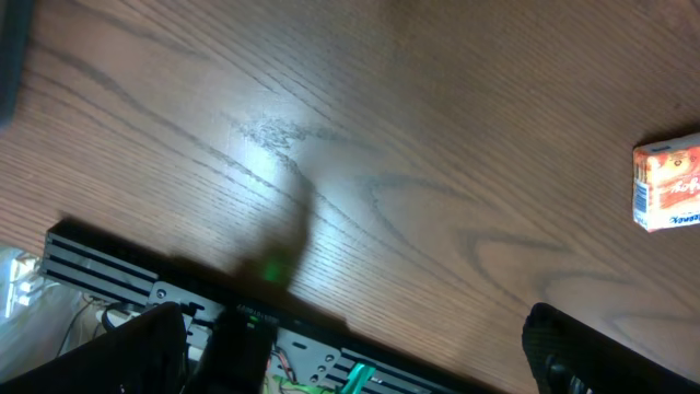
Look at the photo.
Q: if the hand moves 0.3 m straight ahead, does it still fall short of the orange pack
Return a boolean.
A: false
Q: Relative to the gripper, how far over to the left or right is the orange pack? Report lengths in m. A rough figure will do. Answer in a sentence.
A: It comes to 0.25 m right.
